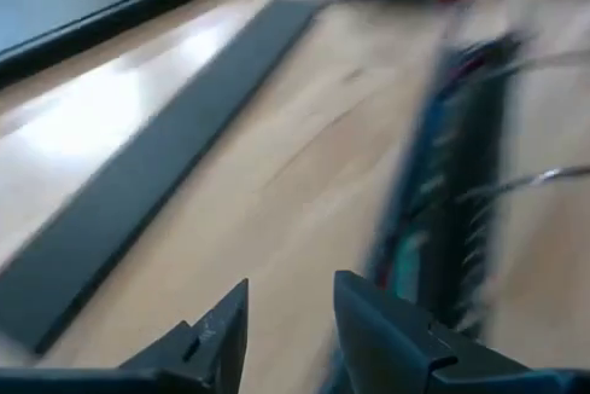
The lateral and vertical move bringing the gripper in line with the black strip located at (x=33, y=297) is 0.128 meters left and 0.052 meters down.
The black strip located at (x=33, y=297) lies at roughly 0.203 meters from the camera.
